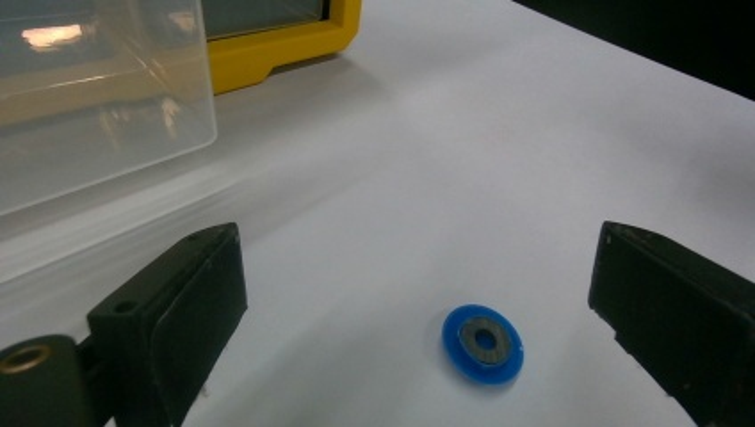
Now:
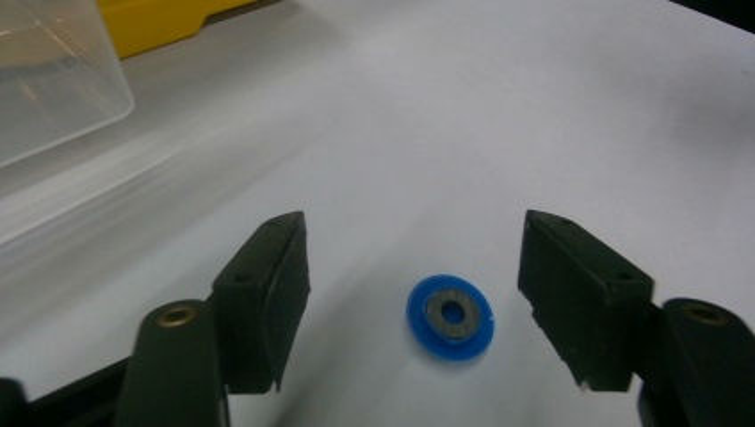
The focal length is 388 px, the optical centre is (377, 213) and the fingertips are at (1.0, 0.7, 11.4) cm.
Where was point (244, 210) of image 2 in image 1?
[293, 235]
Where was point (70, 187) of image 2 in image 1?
[152, 202]
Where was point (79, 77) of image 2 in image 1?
[170, 111]
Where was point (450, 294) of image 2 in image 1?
[483, 322]
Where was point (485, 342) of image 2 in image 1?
[515, 369]
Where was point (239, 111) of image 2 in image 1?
[295, 148]
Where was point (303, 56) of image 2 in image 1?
[353, 105]
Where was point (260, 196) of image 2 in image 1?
[307, 224]
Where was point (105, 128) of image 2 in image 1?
[187, 155]
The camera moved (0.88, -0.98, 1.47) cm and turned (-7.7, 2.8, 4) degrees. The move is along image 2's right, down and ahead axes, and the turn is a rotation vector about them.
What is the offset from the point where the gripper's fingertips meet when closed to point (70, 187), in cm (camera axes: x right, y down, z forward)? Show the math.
Same point in image 1: (152, 202)
Lens distortion: small
Without the rotation = (152, 202) rotated by (7.7, -2.8, -4) degrees = (121, 165)
Disparity in x = 121 - 70 = 51 px
Pixels from centre = 121 - 377 = -256 px
Depth = (focal length · move right - pixels from centre · move ahead) / disparity = (388 · 0.88 - (-256) · 1.47) / 51 = (341.44 - (-376.32)) / 51 = 717.76 / 51 = 14.1 cm
Right of the camera ≈ -11.3 cm
Down from the camera ≈ -1.0 cm
Offset = (right, down, depth) - fingertips = (-11.3, -1.0, 14.1) - (1.0, 0.7, 11.4) = (-12.3, -1.7, 2.7) cm
Between the fingers? no
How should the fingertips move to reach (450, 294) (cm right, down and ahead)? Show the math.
Same point in image 1: (483, 322)
Lens distortion: small
Without the rotation = (483, 322) rotated by (7.7, -2.8, -4) degrees = (466, 260)
Disparity in y = 260 - 294 = -34 px
Pixels from centre = 260 - 213 = 47 px
Depth = (focal length · move down - pixels from centre · move ahead) / disparity = (388 · (-0.98) - 47 · 1.47) / (-34) = (-380.24 - 69.09) / (-34) = -449.33 / (-34) = 13.2 cm
Right of the camera = (x - centre x) · depth / focal length = (450 - 377) · 13.2 / 388 = 2.5 cm
Down from the camera = (y - centre y) · depth / focal length = (294 - 213) · 13.2 / 388 = 2.8 cm
Offset = (right, down, depth) - fingertips = (2.5, 2.8, 13.2) - (1.0, 0.7, 11.4) = (1.5, 2.1, 1.8) cm
Between the fingers? no
